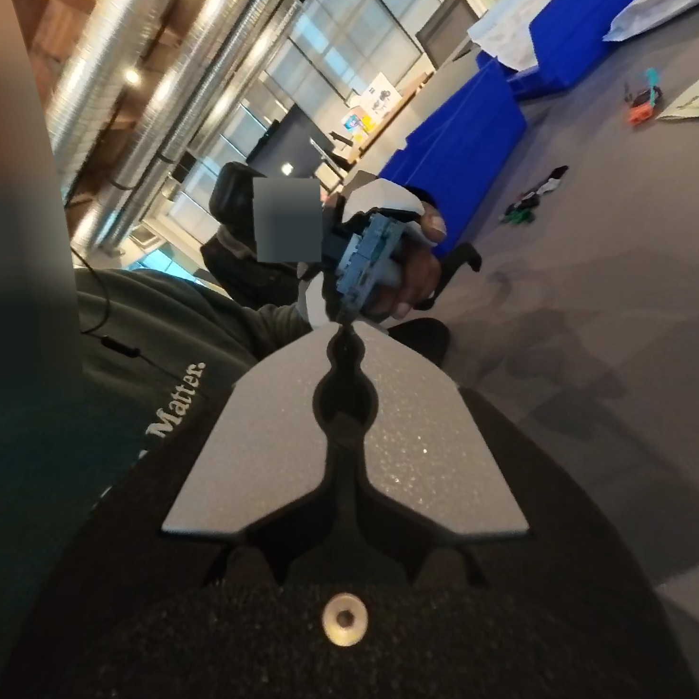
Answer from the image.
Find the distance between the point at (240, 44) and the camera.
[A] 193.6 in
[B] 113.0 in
A
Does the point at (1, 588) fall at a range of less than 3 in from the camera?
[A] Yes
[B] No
B
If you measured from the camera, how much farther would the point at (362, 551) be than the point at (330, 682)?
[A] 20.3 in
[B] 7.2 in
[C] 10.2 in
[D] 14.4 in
B
